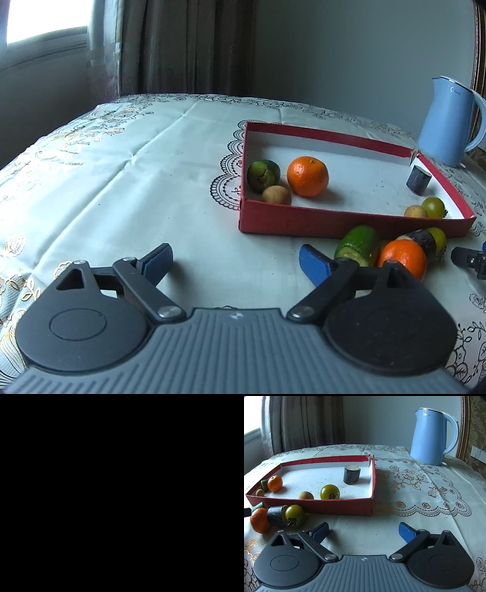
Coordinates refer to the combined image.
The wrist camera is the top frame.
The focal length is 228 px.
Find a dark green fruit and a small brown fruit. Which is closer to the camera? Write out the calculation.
Dark green fruit: at (263, 176), depth ≈ 21.6 cm
Small brown fruit: at (276, 195), depth ≈ 19.2 cm
Comparison: 19.2 < 21.6
Closer: small brown fruit
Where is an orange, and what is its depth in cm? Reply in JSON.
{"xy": [308, 176], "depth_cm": 21.0}
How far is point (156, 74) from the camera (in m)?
0.675
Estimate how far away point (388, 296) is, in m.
0.059
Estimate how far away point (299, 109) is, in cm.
53.4
